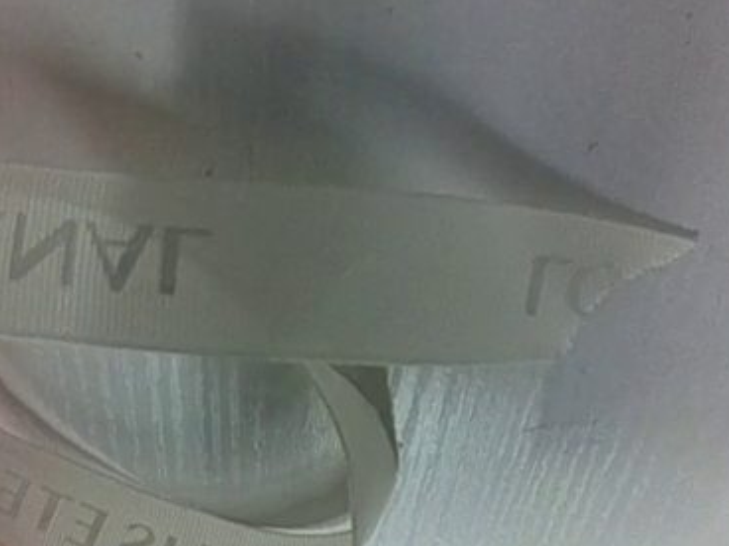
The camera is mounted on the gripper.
Operator: Tell me if the spot at (96,88) is nearer to the camera than 8 centimeters.
Robot: No
Operator: For this image, determine the depth of the spot at (696,113).
Robot: 9 centimeters
Operator: If I'm looking through this camera, how far away is the spot at (369,169)?
Robot: 10 centimeters
Operator: For the spot at (720,28) and the spot at (64,414), whose distance to the camera is larger?
Robot: The spot at (64,414)
Operator: What's the depth of the spot at (377,141) in this frame?
Robot: 10 centimeters
Operator: Distance of the spot at (304,438) from the lens?
Robot: 12 centimeters
